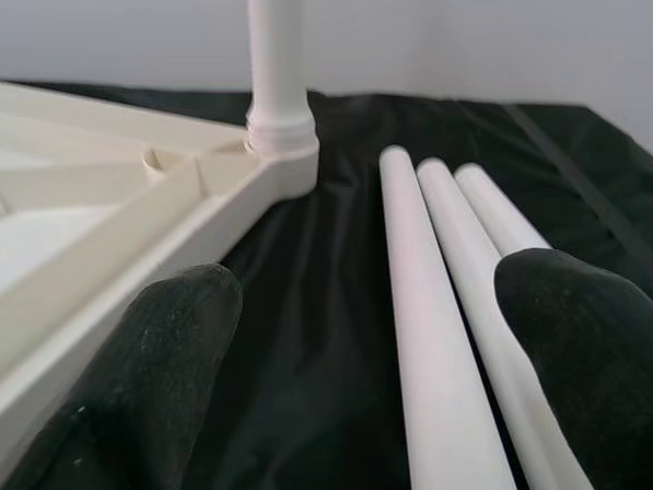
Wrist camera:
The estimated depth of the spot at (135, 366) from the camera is 6.1 centimeters.
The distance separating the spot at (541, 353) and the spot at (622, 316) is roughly 1.9 centimeters.
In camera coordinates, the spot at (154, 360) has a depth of 6.4 centimeters.
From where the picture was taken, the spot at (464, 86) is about 48.4 centimeters away.
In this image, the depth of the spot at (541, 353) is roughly 8.1 centimeters.
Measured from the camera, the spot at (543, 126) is 46.7 centimeters away.
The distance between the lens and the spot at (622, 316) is 6.6 centimeters.
